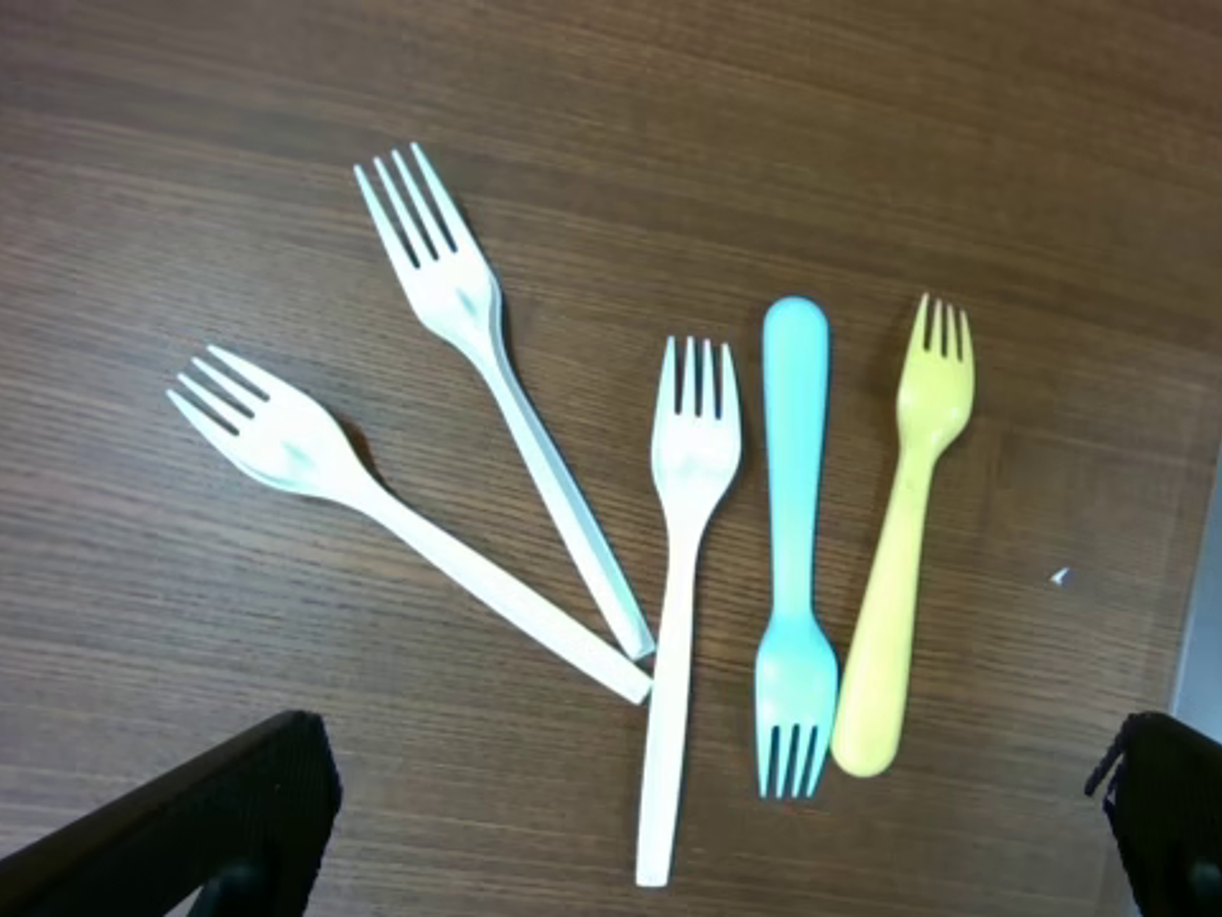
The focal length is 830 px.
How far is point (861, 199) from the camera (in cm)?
29.3
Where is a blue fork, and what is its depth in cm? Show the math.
Position in the image: (793, 658)
Opposite edges: (796, 299), (796, 796)
Apparent size = 796 - 299 = 497 px
Actual size ~ 15.7 cm
Depth = focal length * actual size / apparent size = 830 * 15.7 / 497 = 26.2 cm
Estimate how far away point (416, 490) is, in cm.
25.2
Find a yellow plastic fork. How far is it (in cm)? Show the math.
Position in the image: (940, 368)
Opposite edges: (859, 776), (953, 307)
Apparent size = sqrt((953 - 859)**2 + (776 - 307)**2) = 478 px
Actual size ~ 15.9 cm
Depth = focal length * actual size / apparent size = 830 * 15.9 / 478 = 27.6 cm
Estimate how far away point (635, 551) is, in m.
0.26
